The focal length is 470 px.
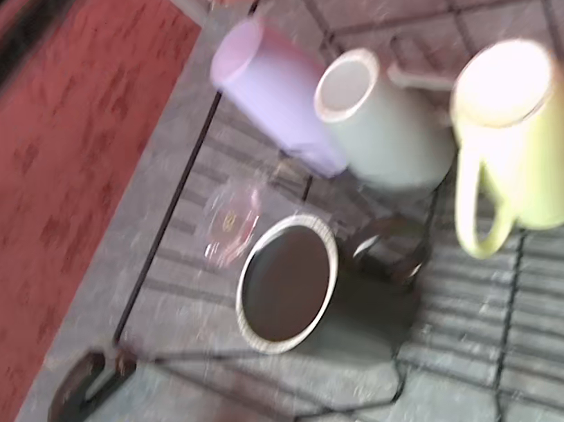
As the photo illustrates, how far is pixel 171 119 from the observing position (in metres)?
0.768

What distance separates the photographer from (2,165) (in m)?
0.737

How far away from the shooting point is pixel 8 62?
164 mm

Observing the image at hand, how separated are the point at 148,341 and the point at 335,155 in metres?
0.316

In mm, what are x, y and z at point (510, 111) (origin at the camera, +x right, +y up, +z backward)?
(120, 50, -224)

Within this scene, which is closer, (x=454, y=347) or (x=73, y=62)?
(x=454, y=347)

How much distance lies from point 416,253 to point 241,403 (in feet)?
0.771

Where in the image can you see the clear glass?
[230, 224]

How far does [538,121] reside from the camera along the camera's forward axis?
216 millimetres

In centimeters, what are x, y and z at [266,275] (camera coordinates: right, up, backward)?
(-0.7, -3.9, -31.6)

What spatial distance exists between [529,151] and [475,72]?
0.177ft

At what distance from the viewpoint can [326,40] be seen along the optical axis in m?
0.582

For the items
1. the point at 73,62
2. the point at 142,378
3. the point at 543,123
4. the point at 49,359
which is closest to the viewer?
the point at 543,123

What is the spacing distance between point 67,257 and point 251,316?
1.861ft

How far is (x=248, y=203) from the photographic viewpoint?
37.1cm

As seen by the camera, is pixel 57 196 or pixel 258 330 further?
pixel 57 196

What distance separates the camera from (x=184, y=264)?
1.975 feet

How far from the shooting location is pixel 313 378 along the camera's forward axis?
41.1cm
